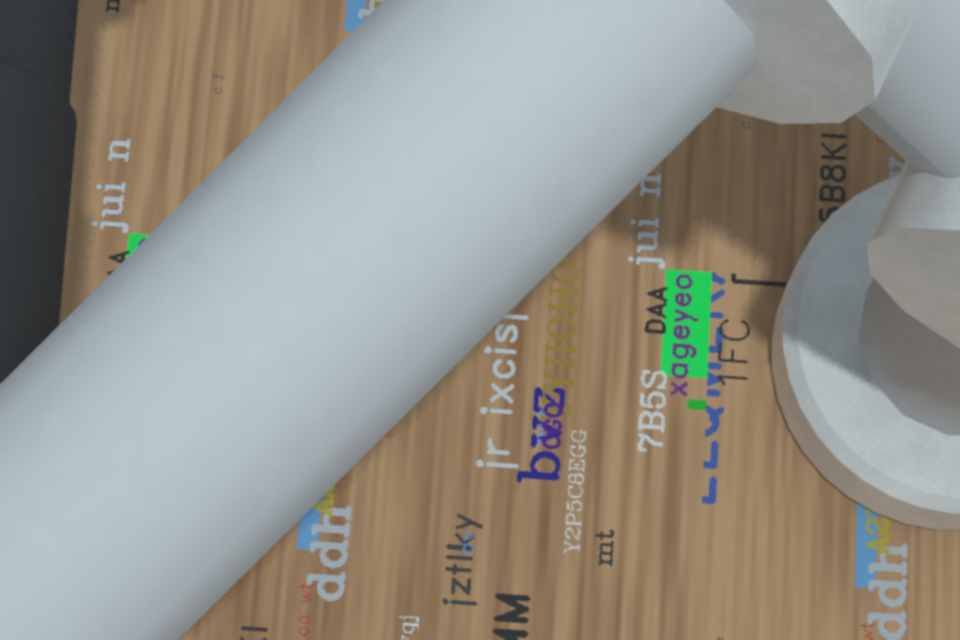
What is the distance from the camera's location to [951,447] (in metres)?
0.68

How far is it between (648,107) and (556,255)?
37 millimetres

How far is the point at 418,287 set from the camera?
44.0cm

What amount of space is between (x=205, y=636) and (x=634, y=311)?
0.17 m

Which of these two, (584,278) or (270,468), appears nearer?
(270,468)

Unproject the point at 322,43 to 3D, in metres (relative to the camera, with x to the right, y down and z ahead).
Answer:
(-0.052, -0.091, 0.747)

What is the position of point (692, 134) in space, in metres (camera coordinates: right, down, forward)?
(0.069, -0.061, 0.739)

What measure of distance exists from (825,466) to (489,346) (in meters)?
0.11

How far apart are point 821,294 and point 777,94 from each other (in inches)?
8.96

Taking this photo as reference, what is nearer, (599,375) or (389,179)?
(389,179)

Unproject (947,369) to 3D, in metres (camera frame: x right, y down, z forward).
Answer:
(0.128, 0.014, 0.621)

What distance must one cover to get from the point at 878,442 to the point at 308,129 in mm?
287

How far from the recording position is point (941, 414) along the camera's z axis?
0.66m

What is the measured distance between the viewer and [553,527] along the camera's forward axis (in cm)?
70.4

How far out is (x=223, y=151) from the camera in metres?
0.74

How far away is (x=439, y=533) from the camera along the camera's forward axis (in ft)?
2.31

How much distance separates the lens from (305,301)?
1.432ft

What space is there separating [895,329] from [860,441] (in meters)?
0.05

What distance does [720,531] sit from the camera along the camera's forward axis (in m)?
0.70

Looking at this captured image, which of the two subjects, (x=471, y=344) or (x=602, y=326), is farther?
(x=602, y=326)

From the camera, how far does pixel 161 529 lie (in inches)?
17.39
